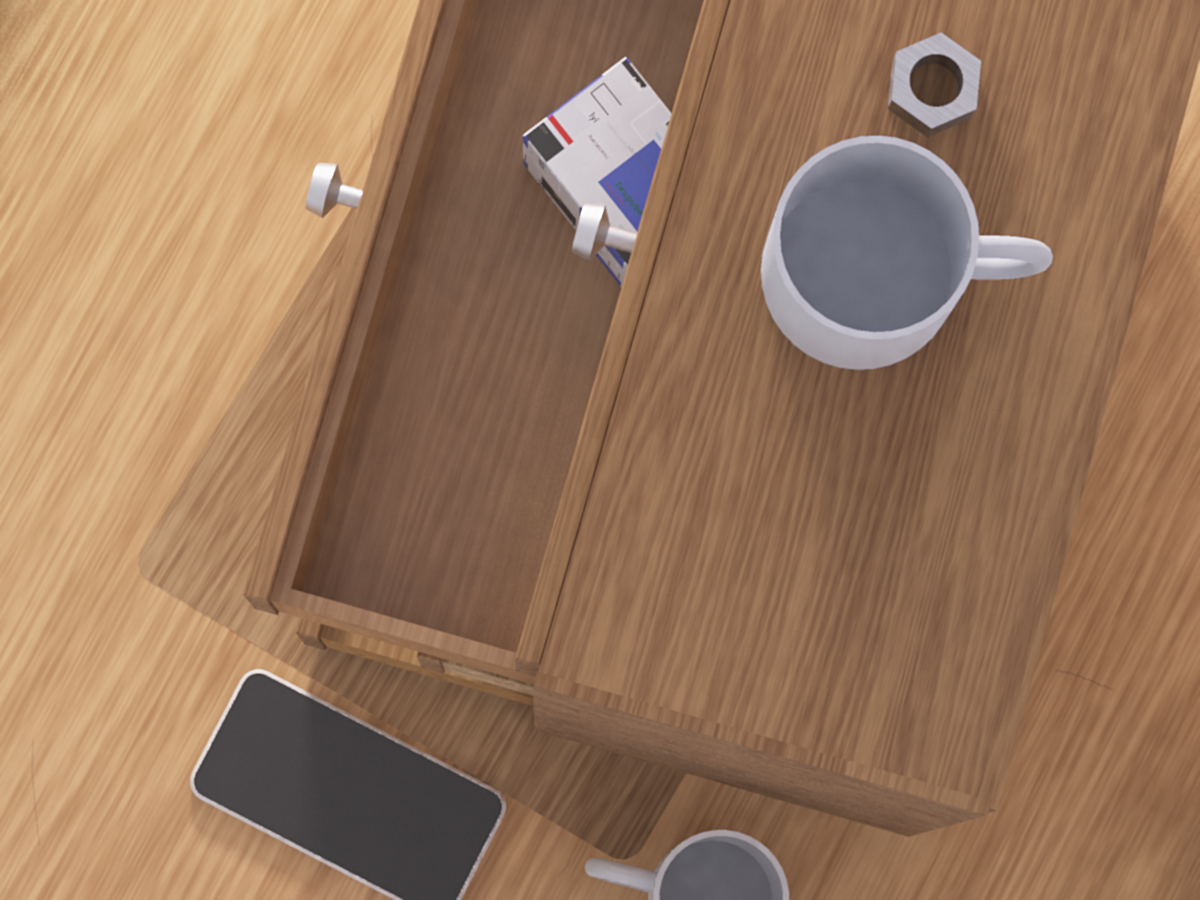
Input: Estimate the distance between the camera and the phone at <346, 792>. (Unit: m) Reply in plain English.
Output: The phone at <346, 792> appears at a camera distance of 2.11 m.
Input: Estimate the distance between the camera and the nut at <946, 58>. (Unit: m) Reply in plain English.
Output: The nut at <946, 58> appears at a camera distance of 1.78 m.
Input: Estimate the distance between the camera and the mug at <878, 252>. (Unit: m) Reply in plain English.
Output: The mug at <878, 252> appears at a camera distance of 1.78 m.
Input: Estimate the distance between the camera and the point at <1156, 665>. (Unit: m) Reply in plain English.
Output: The point at <1156, 665> appears at a camera distance of 2.14 m.
Input: Estimate the distance between the camera and the point at <584, 218>. (Unit: m) Reply in plain English.
Output: The point at <584, 218> appears at a camera distance of 1.82 m.
Input: Estimate the distance between the camera and the point at <320, 778>. (Unit: m) Reply in plain English.
Output: The point at <320, 778> appears at a camera distance of 2.12 m.
